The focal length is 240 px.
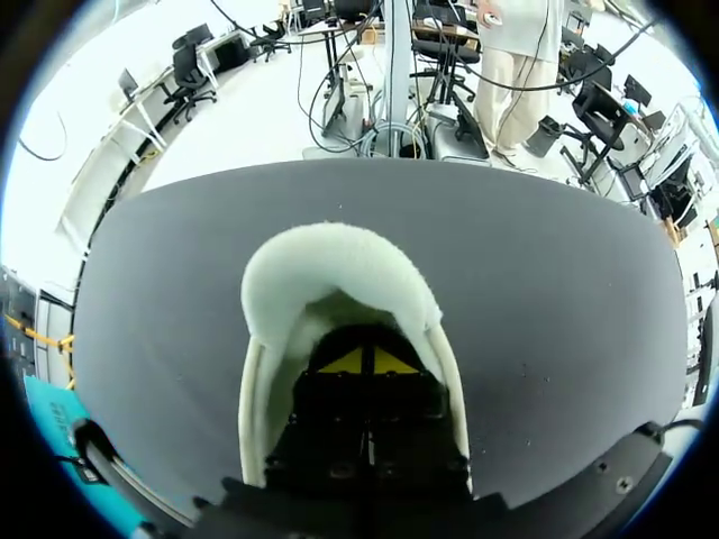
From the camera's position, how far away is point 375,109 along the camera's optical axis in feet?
3.344

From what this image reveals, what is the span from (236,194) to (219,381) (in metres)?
0.174

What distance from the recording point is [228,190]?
212 mm

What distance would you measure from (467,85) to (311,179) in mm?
2385

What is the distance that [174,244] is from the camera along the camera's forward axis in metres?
0.192

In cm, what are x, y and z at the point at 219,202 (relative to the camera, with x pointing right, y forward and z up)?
(-15.0, 20.6, 6.4)

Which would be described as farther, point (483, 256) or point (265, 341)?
point (483, 256)

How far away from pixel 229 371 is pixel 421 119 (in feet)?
3.634

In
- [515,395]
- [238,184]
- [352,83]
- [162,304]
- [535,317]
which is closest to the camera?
[515,395]

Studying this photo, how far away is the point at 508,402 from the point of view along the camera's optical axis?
12.1 centimetres

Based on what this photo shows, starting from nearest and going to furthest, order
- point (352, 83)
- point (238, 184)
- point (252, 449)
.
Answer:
point (252, 449) < point (238, 184) < point (352, 83)

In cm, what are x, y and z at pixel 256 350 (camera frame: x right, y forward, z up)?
(-3.7, 7.1, -2.9)

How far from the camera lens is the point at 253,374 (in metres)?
0.068

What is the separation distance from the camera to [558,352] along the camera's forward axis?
0.424ft

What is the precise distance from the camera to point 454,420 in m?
0.064

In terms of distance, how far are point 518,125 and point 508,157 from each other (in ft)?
1.174

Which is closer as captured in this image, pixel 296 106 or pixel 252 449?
pixel 252 449

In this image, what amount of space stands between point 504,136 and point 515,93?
1.014 ft

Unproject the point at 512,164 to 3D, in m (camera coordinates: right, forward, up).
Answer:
(0.932, 1.181, 0.629)

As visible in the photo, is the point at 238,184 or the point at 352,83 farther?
the point at 352,83

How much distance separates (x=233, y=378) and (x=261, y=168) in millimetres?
203

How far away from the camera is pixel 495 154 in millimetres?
1214

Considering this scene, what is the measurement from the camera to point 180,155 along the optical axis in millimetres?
1537
